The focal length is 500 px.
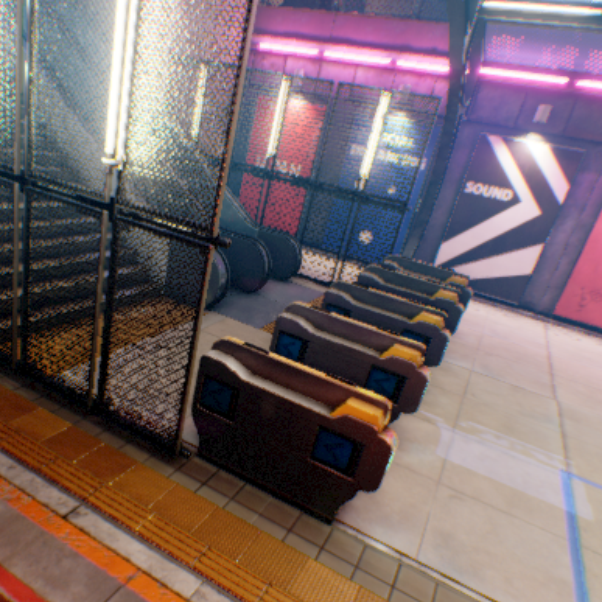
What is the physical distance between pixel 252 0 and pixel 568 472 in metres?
7.02

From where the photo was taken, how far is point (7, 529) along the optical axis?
3814 mm

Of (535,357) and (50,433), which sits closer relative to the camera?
(50,433)

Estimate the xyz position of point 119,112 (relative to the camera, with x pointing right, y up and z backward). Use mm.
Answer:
(-1707, 1722, -4591)

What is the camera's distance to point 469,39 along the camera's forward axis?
11897 mm

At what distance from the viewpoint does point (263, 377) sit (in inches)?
204

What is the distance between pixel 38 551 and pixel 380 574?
305 cm

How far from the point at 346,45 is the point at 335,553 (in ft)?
51.1

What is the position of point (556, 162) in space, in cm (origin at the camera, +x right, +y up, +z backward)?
(670, 360, -1491)

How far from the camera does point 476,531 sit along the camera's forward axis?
216 inches

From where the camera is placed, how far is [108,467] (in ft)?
16.0

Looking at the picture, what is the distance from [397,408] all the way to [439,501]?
1.24 m

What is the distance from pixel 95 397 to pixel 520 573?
511 centimetres

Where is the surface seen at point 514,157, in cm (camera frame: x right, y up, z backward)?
(576, 385, -1523)

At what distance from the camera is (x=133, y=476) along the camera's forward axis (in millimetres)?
4836

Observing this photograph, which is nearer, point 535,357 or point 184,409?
point 184,409

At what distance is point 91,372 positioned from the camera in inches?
213

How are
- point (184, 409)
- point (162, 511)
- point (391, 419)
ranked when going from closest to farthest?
point (162, 511) < point (184, 409) < point (391, 419)

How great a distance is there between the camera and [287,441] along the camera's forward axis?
16.3ft

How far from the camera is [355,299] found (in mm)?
8832

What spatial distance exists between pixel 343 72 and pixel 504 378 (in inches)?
432

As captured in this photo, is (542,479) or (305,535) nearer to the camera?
(305,535)

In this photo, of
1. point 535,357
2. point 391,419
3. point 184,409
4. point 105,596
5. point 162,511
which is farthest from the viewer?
point 535,357
